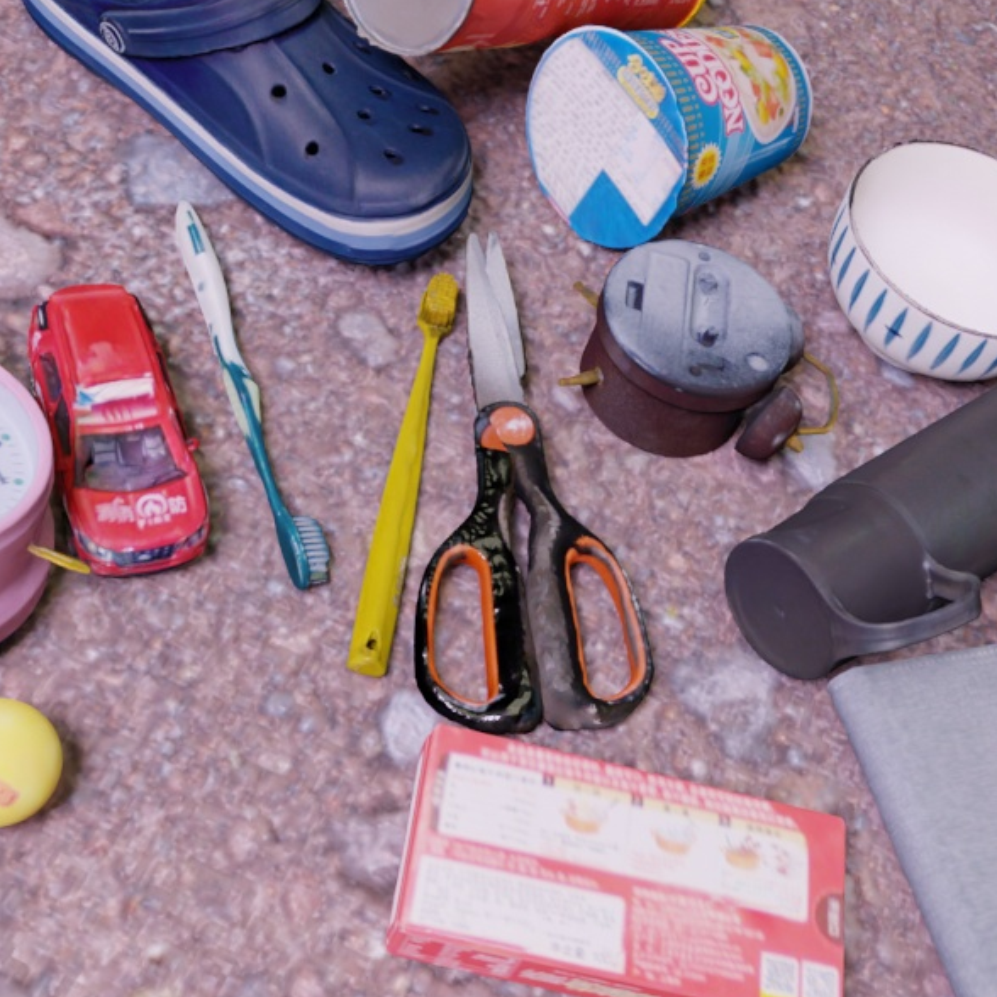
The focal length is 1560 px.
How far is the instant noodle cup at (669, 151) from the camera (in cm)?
71.9
